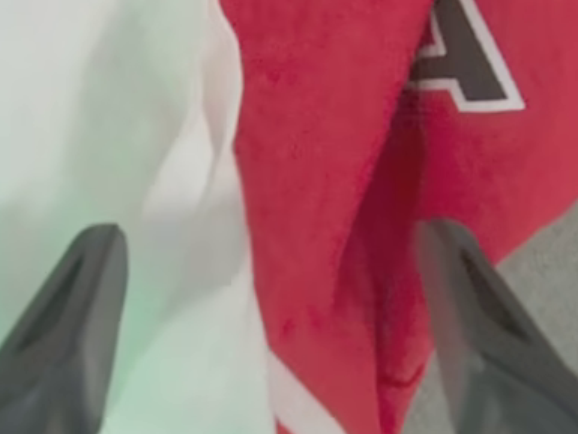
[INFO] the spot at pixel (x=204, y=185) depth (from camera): 0.116 metres
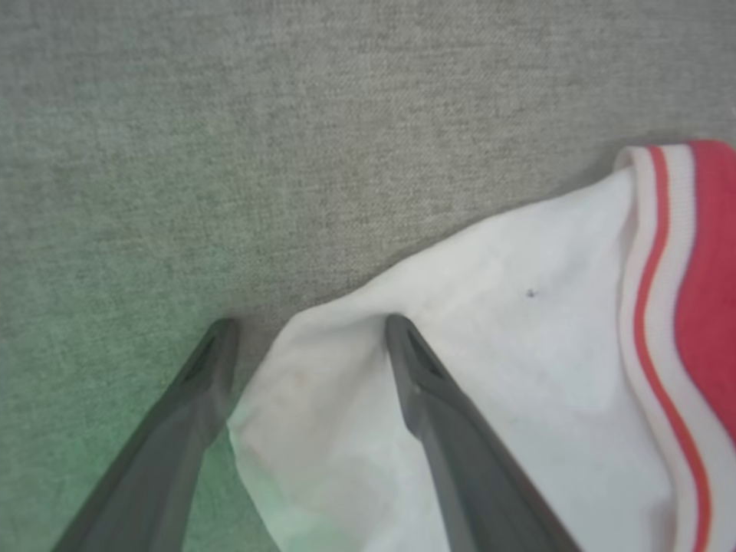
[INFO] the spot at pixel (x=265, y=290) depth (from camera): 0.082 metres
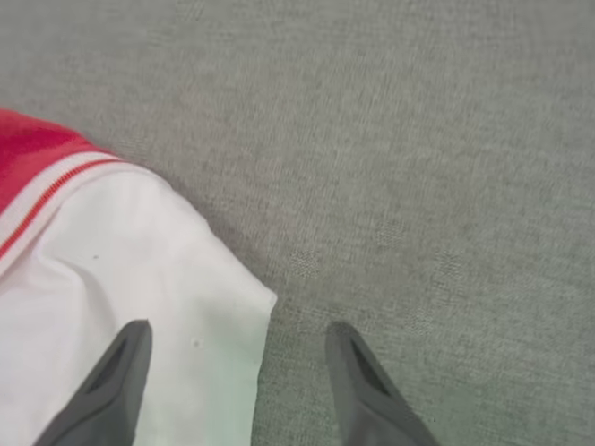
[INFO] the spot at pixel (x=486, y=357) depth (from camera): 0.146 metres
